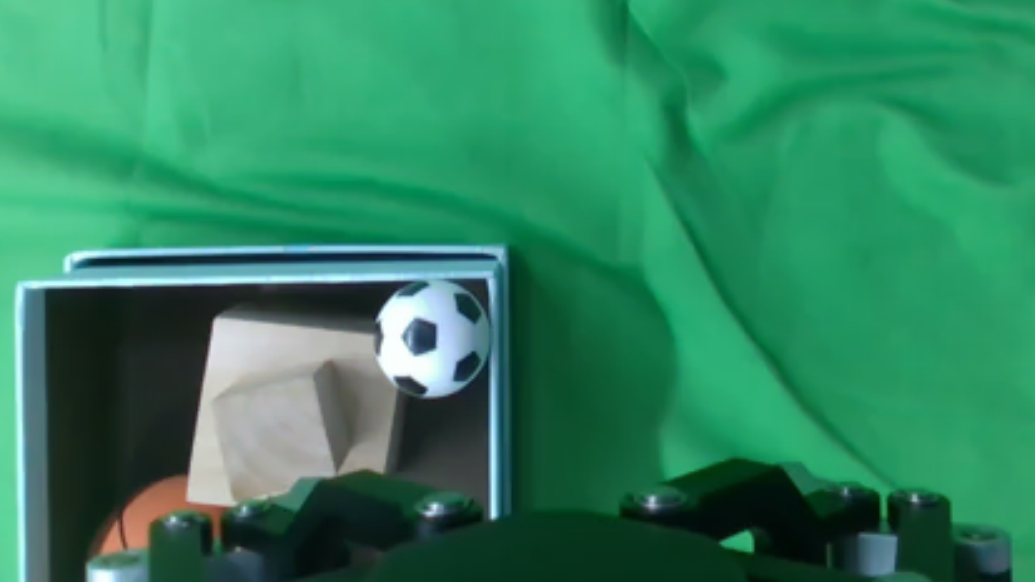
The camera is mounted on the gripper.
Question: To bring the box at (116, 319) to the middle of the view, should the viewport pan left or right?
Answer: Left

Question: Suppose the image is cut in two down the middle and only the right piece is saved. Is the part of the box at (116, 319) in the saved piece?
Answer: No

